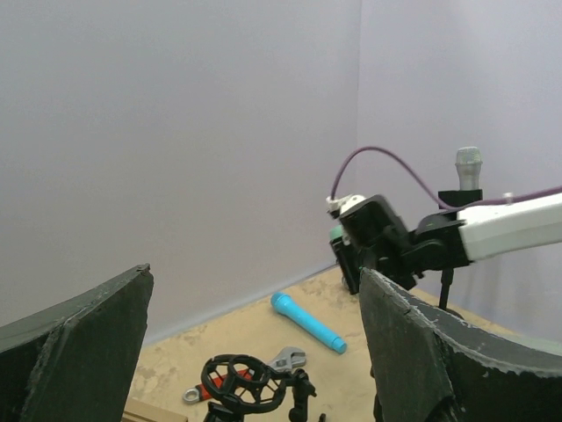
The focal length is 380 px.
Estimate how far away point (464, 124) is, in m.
0.88
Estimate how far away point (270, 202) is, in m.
0.98
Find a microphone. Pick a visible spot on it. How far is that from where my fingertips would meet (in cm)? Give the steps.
Where the fingertips would meet: at (255, 276), depth ≈ 14.8 cm
Microphone: at (468, 163), depth ≈ 73.0 cm
Ahead = object depth - fingertip depth = 73.0 - 14.8 = 58.2 cm
Right of the fingertips ≈ 38.2 cm
Down from the fingertips ≈ -12.4 cm
Total distance = √(ahead² + right² + down²) = √(58.2² + 38.2² + (-12.4)²) = 70.7 cm
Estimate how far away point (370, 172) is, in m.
1.12
